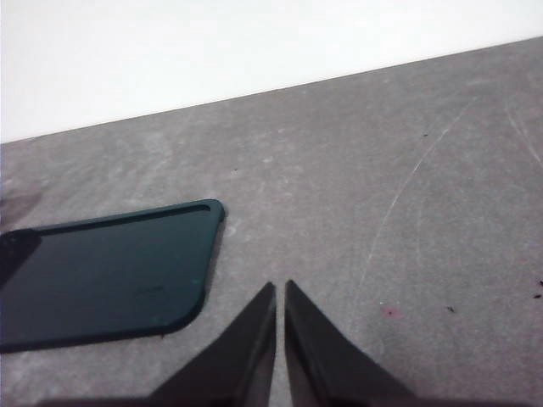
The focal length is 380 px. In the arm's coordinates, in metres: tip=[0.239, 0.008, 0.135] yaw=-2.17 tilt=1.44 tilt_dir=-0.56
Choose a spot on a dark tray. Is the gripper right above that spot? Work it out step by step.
Dark tray: pixel (103, 275)
Going straight down, the gripper lands: below the picture
Offset right in the picture ≈ -0.186 m
Offset up in the picture ≈ 0.172 m
Picture right, in the arm's axes = (cos(yaw), sin(yaw)) = (cos(-2.17), sin(-2.17)) = (-0.564, -0.826)
Picture up, in the arm's axes = (-sin(yaw), cos(yaw)) = (0.826, -0.564)
Move = offset right · picture right + offset up · picture up = -0.186 · (-0.564, -0.826) + 0.172 · (0.826, -0.564) = (0.247, 0.057) m
Goal = tip + move = (0.239, 0.008) + (0.247, 0.057) = (0.486, 0.065) m
Distance to move = √(0.247² + 0.057²) = 0.253 m
Lined up (within 0.02 m)? 0.253 ≥ 0.02, so no
